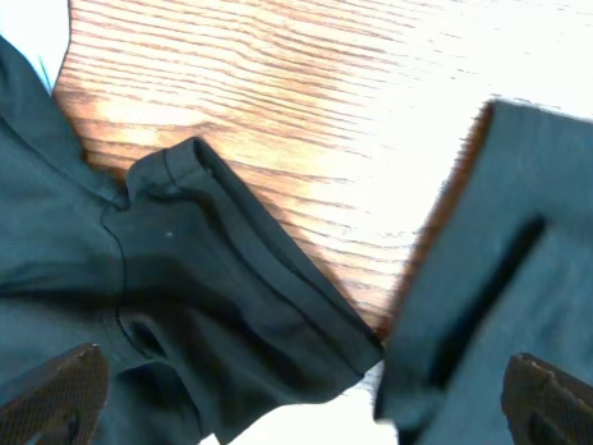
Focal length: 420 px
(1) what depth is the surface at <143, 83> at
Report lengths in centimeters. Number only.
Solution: 22
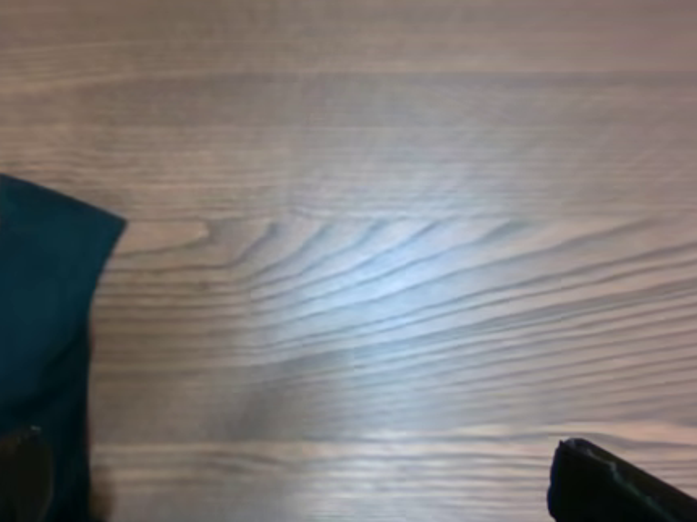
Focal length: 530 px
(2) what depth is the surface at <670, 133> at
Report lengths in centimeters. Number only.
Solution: 34
